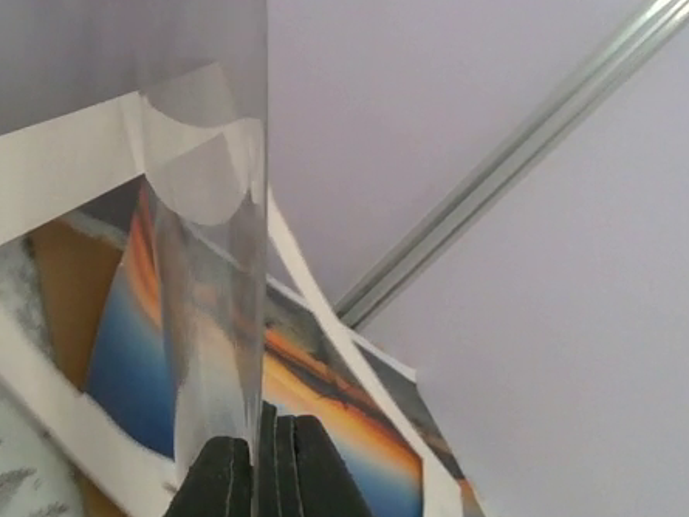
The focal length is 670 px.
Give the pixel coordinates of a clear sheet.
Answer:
(214, 262)

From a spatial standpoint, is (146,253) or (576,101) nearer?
(146,253)

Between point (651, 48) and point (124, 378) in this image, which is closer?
point (124, 378)

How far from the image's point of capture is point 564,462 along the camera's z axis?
2.019 ft

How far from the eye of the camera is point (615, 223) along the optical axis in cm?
65.4

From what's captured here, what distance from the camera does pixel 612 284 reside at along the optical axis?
63.9cm

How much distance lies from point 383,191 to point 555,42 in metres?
0.207

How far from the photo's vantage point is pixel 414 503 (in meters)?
0.488

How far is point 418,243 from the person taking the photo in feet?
2.429

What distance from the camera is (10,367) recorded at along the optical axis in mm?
277

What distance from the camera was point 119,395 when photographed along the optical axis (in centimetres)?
32.0

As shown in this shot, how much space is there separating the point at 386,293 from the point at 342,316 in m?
0.055

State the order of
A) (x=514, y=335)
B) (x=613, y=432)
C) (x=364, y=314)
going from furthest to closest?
(x=364, y=314) → (x=514, y=335) → (x=613, y=432)

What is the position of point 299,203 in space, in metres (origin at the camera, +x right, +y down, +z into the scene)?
(-0.044, -0.052, 0.627)

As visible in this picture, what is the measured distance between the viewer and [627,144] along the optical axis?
66.9 centimetres

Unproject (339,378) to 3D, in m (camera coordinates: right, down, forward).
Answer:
(-0.006, 0.099, 0.559)

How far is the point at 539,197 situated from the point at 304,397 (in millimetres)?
353

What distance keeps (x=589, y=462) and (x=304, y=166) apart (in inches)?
13.80
